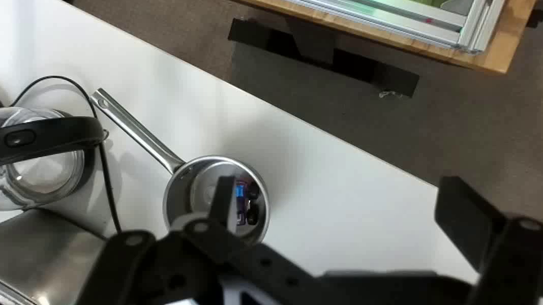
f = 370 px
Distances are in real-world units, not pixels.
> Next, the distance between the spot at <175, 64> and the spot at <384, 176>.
36.6 cm
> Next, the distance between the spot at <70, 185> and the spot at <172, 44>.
92.9 cm
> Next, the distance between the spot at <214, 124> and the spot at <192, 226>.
48.2 cm
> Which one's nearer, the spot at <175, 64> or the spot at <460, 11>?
the spot at <460, 11>
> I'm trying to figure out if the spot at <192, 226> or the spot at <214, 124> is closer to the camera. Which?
the spot at <192, 226>
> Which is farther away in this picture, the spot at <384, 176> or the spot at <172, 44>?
the spot at <172, 44>
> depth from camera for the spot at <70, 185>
58.7 cm
